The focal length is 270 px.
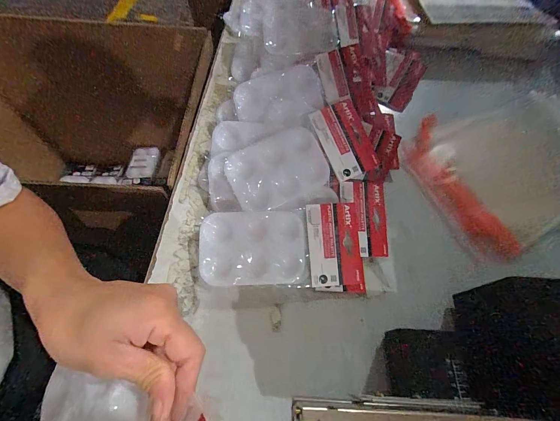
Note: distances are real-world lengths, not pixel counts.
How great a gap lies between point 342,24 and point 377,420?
0.551 metres

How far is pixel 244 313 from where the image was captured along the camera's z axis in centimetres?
31.8

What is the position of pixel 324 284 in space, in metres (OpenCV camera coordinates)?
(0.054, 0.089, 0.324)

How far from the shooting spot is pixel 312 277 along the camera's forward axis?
323mm

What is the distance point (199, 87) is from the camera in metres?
0.522

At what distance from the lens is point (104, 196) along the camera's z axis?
398mm

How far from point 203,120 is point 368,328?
0.400 m

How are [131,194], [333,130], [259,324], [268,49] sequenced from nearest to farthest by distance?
[259,324], [333,130], [131,194], [268,49]

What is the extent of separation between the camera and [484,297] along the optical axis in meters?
0.266

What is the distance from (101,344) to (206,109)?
399 mm

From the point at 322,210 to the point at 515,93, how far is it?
0.460 metres

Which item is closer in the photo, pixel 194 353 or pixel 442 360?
pixel 194 353

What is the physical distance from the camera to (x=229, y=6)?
0.528 metres

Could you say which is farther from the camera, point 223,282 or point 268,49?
point 268,49

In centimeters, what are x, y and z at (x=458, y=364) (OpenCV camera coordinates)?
(16.7, 14.5, 25.3)

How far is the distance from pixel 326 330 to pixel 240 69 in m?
0.463

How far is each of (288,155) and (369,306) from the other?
0.696ft

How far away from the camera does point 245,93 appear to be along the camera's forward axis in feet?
1.306

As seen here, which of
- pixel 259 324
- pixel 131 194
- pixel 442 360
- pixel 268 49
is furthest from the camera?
pixel 268 49

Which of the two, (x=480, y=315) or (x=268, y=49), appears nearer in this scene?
(x=480, y=315)

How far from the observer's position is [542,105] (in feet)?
1.582

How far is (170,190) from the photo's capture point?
0.398m

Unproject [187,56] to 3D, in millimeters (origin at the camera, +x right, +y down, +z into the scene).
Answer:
(-188, -314, 549)
